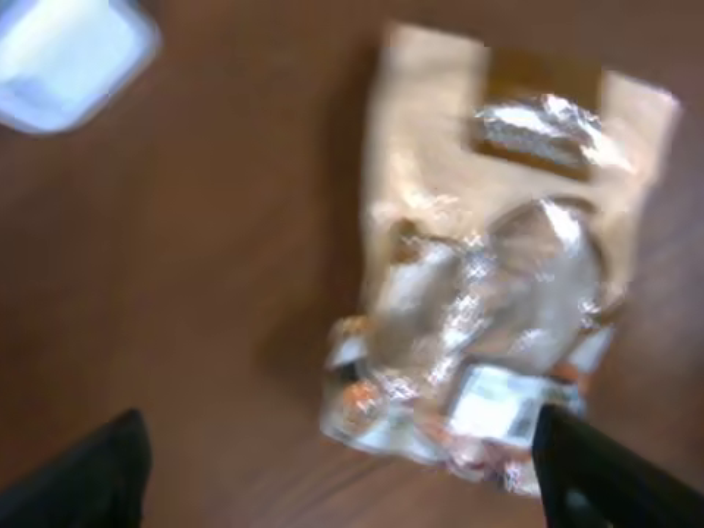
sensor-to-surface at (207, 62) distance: 27.6 cm
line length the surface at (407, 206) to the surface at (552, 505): 16.5 cm
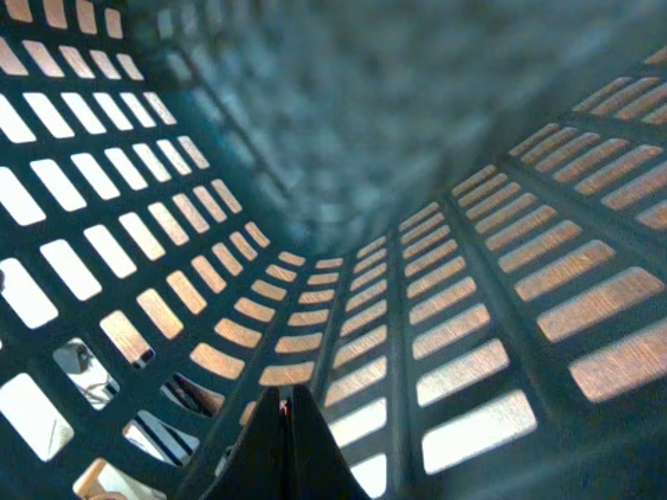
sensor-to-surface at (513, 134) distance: 27.2 cm
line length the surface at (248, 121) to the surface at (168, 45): 7.3 cm
